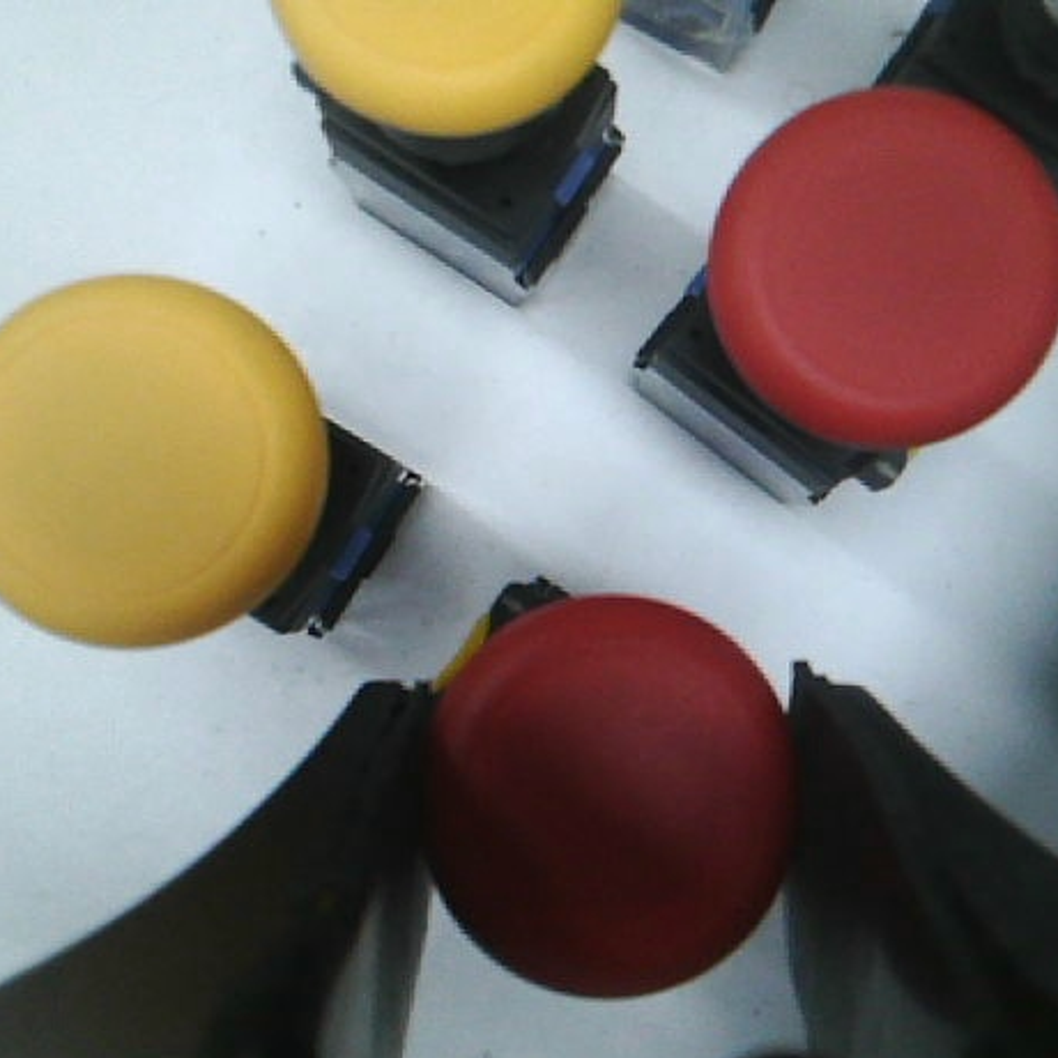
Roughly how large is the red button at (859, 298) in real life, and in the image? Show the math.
Real size ≈ 3.8 cm
Opposite edges: (762, 396), (1017, 141)
Size in pixels = √((1017 − 762)² + (396 − 141)²) = 361 px
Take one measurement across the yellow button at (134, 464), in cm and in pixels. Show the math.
Real size ≈ 3.7 cm
Opposite edges: (134, 277), (134, 645)
Size in pixels = 645 − 277 = 368 px
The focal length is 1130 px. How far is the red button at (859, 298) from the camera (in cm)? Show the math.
Distance = focal length × real size ÷ size in pixels = 1130 × 3.8 ÷ 361 = 11.9 cm
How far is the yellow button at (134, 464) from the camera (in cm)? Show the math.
Distance = focal length × real size ÷ size in pixels = 1130 × 3.7 ÷ 368 = 11.4 cm
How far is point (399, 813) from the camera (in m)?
0.101
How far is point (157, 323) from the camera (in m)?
0.114
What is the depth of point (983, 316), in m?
0.118
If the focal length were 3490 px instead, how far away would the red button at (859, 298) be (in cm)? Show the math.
Distance = focal length × real size ÷ size in pixels = 3490 × 3.8 ÷ 361 = 36.7 cm
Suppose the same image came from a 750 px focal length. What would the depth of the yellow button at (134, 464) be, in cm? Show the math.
Distance = focal length × real size ÷ size in pixels = 750 × 3.7 ÷ 368 = 7.5 cm
